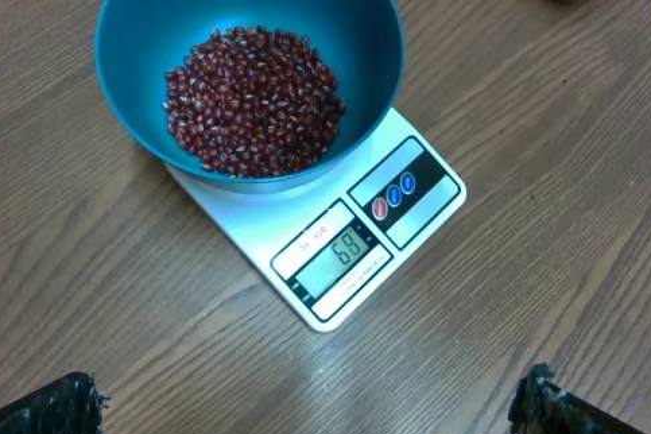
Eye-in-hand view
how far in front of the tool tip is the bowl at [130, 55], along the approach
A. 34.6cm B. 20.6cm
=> B. 20.6cm
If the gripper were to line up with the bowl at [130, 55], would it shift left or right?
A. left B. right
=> A. left
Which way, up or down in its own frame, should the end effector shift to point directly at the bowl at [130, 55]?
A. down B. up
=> B. up
